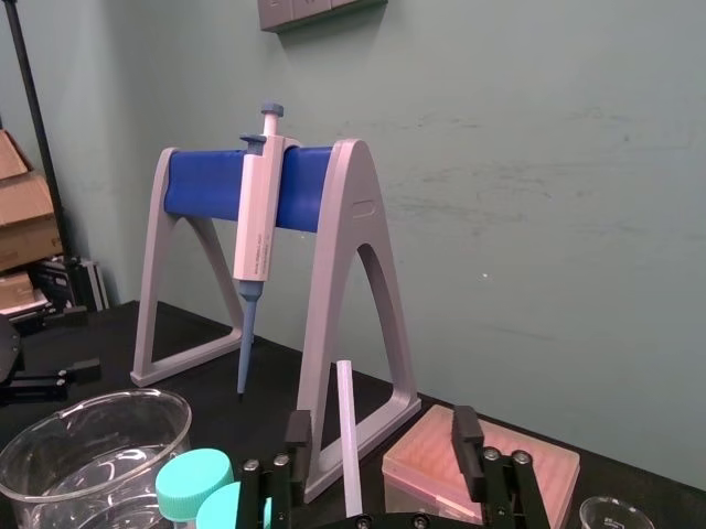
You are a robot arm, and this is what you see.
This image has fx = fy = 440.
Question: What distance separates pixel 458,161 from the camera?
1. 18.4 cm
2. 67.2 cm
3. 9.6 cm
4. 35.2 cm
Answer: 2. 67.2 cm

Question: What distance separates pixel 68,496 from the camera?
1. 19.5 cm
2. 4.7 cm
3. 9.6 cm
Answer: 1. 19.5 cm

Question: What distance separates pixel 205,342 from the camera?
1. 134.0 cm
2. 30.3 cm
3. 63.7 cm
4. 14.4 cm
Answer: 3. 63.7 cm

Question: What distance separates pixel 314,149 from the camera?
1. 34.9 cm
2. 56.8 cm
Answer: 1. 34.9 cm

